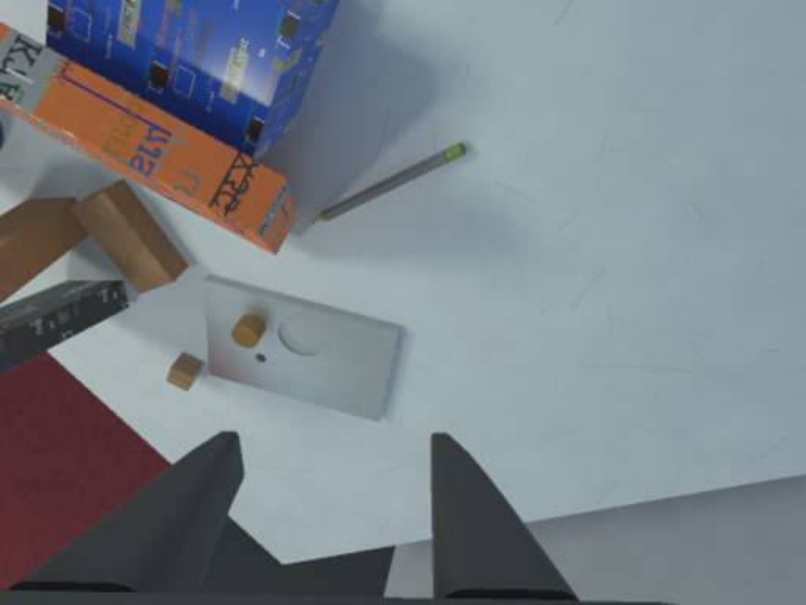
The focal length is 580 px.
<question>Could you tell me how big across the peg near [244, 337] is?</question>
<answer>0.024 meters</answer>
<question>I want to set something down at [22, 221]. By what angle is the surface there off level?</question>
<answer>90°</answer>
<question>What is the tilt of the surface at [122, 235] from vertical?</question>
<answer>90°</answer>
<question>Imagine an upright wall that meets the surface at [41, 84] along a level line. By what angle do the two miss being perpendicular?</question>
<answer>42°</answer>
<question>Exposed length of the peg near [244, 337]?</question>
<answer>0.017 meters</answer>
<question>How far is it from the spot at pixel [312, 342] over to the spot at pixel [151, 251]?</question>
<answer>0.147 meters</answer>
